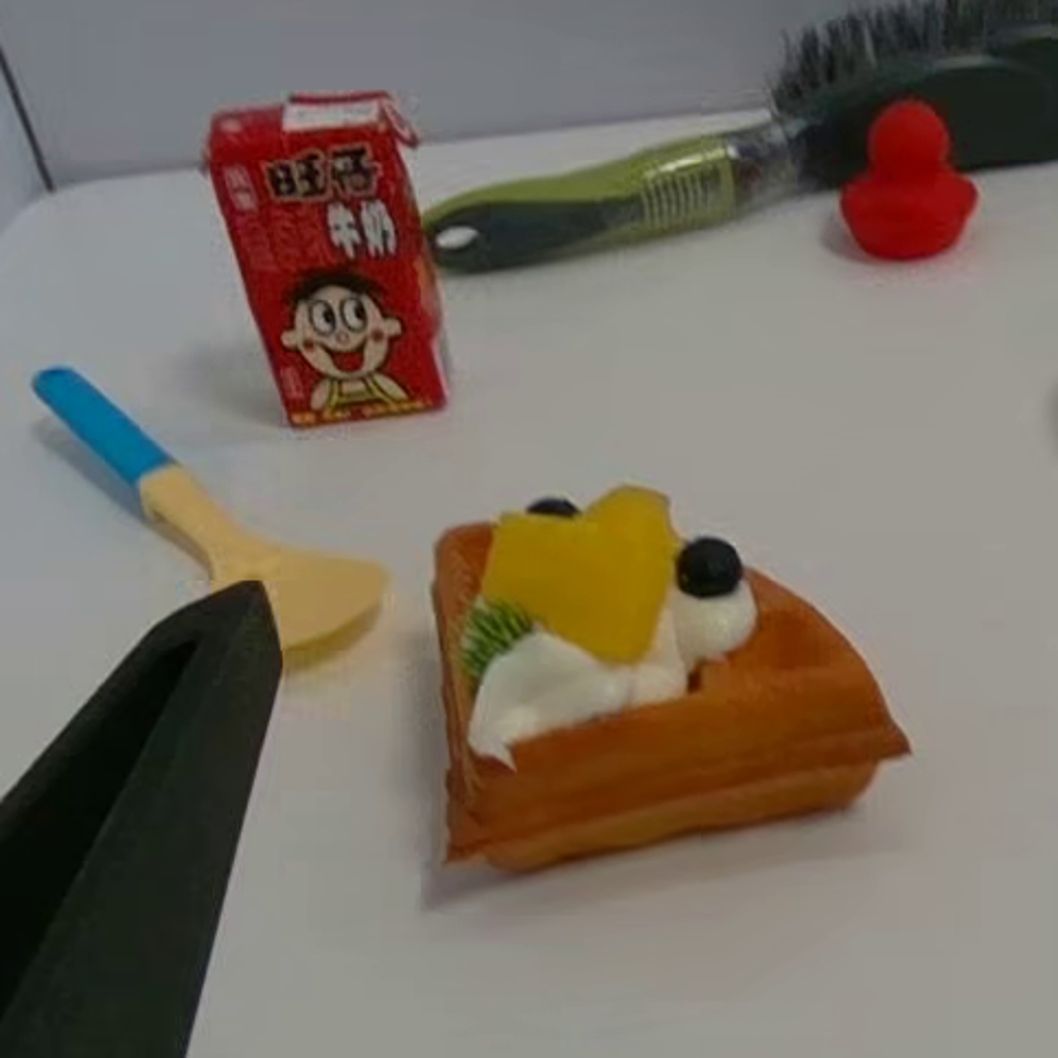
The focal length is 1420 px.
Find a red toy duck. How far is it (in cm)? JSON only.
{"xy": [910, 200], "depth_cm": 46.9}
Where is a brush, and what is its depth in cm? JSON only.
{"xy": [1008, 51], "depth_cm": 51.2}
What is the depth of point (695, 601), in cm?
26.4
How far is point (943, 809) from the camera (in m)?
0.274
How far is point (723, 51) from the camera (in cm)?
62.0
